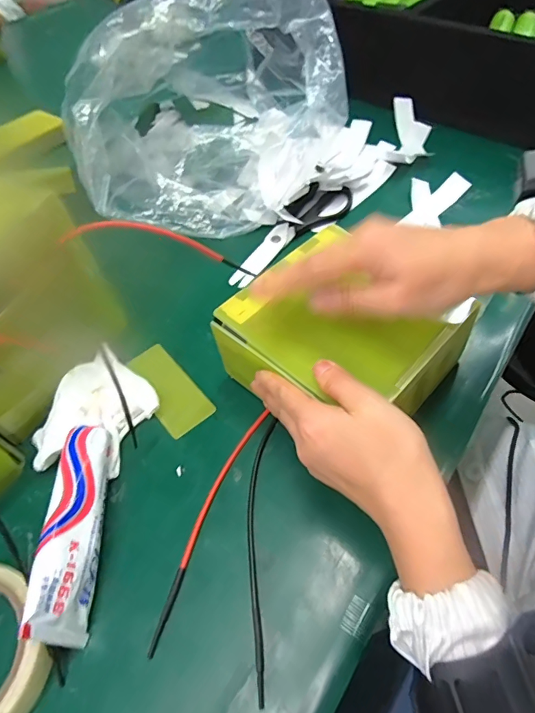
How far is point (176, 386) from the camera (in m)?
0.378
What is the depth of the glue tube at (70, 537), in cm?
29.1
